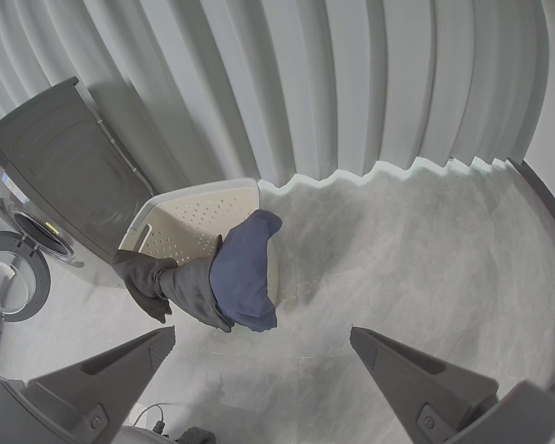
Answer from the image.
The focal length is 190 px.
point (201,313) depth (from camera) ... 34.4 cm.
which nearer point (196,167) or point (153,104) ... Point (153,104).
point (249,298) depth ... 29.9 cm.
